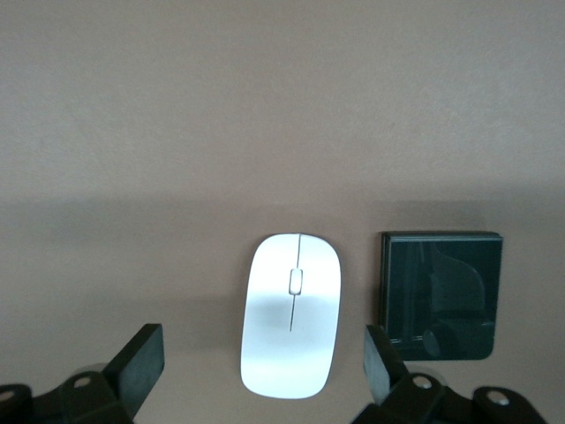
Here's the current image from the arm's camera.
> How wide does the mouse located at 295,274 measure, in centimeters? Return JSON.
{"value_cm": 5.6}
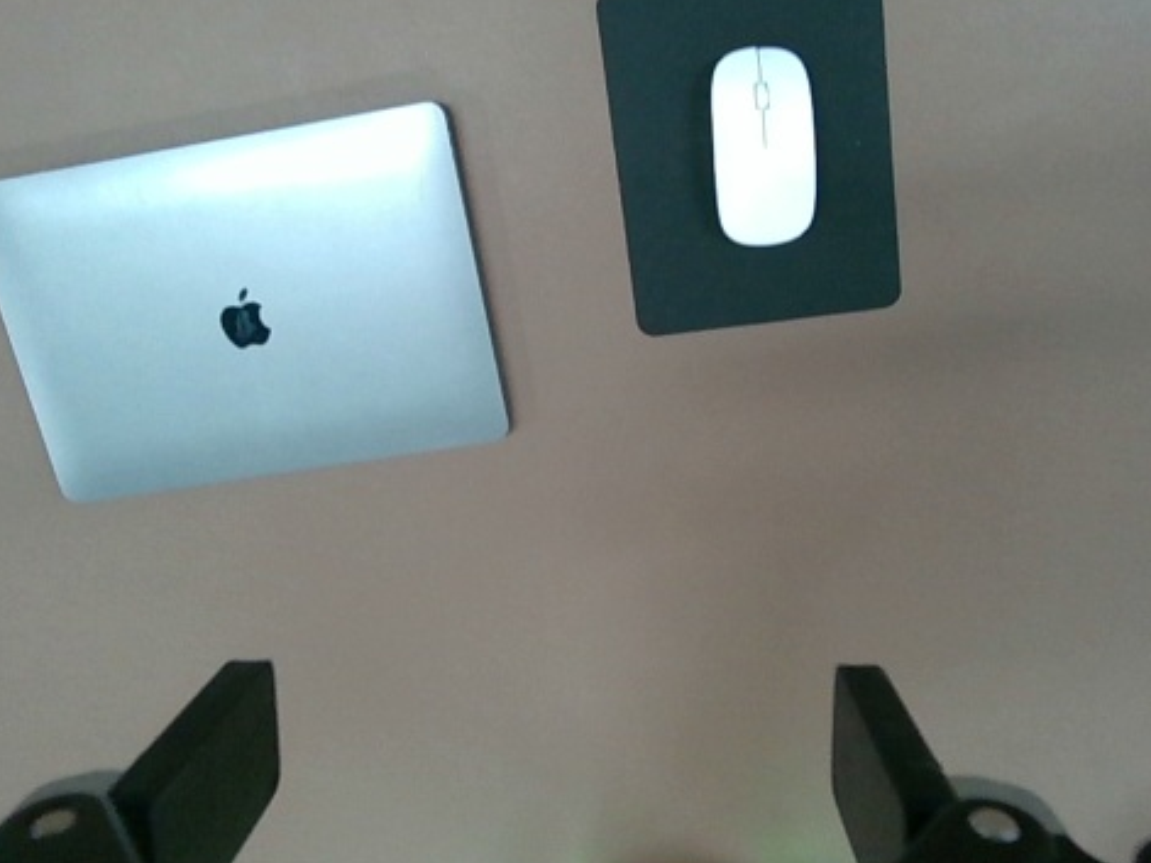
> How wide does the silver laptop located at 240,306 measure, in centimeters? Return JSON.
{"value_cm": 21.1}
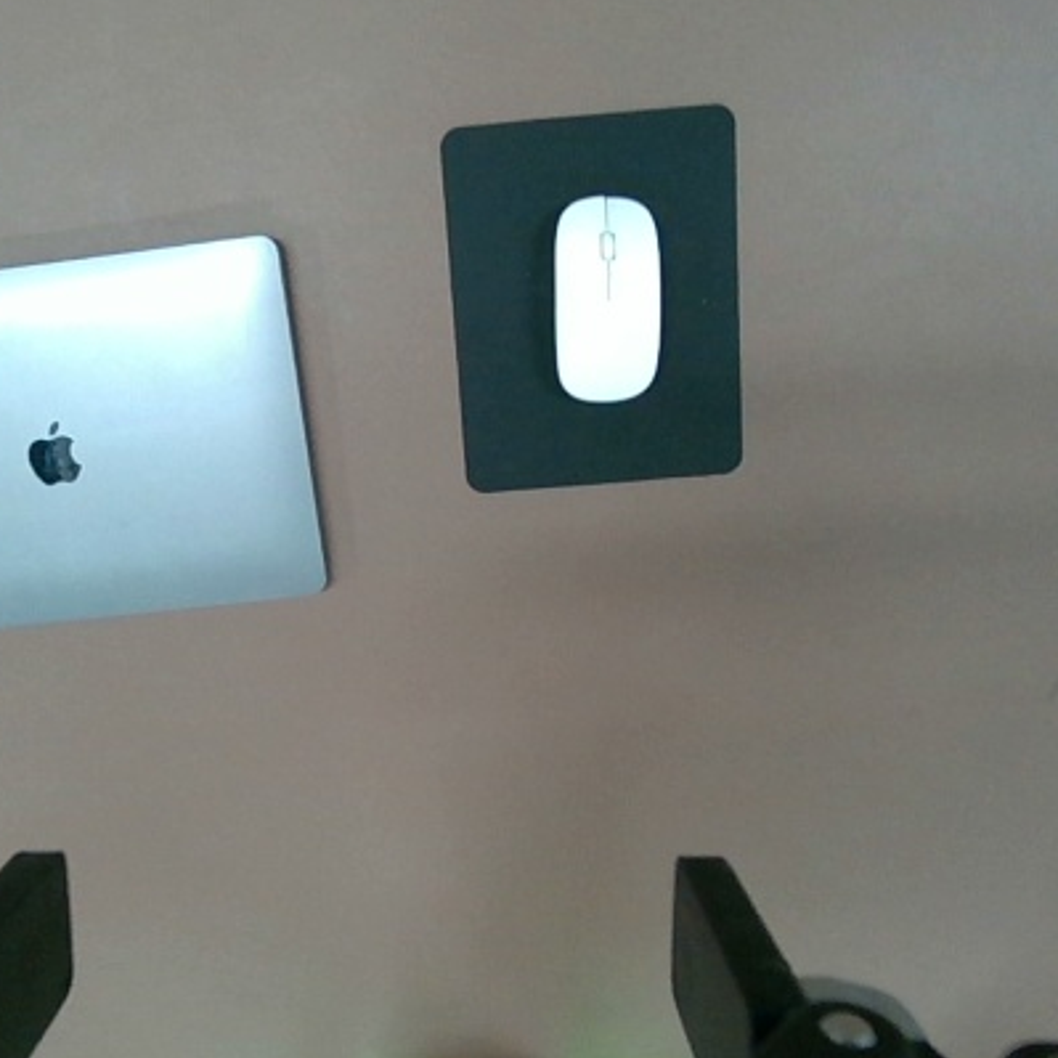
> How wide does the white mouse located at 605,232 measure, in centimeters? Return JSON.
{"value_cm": 5.8}
